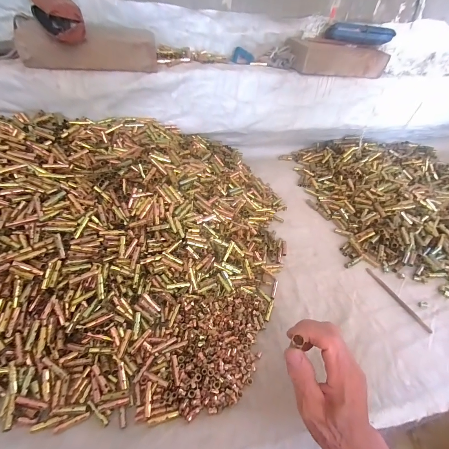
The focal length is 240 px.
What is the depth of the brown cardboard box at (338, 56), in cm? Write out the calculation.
Endpoints: (290, 51), (390, 58)
Real span ≈ 24.7 cm
Span in pixels = √((390 − 290)² + (58 − 51)²) = 100 px
Depth = focal length × real span / span in pixels = 240 × 24.7 / 100 = 59.3 cm
